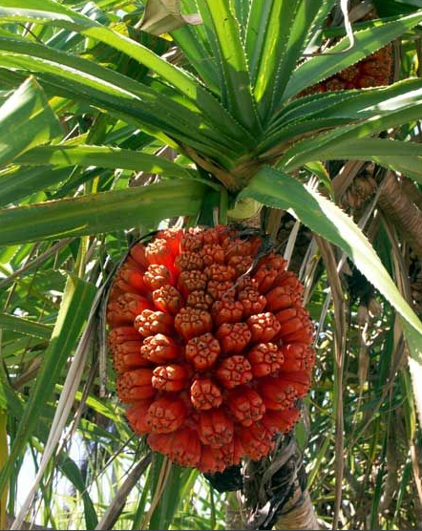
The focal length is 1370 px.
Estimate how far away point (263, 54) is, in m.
1.390
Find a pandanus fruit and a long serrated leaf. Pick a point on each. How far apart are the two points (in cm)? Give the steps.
Pandanus fruit: at (208, 346), depth ~ 124.3 cm
Long serrated leaf: at (103, 159), depth ~ 135.4 cm
Gap across the image ~ 20.6 cm
Depth gap = 135.4 - 124.3 = 11.1 cm
Straight-line distance = sqrt(gap across the image**2 + depth gap**2) = sqrt(20.6**2 + 11.1**2) = 23.4 cm
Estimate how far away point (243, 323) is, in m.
1.255
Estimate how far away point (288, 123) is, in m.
1.385
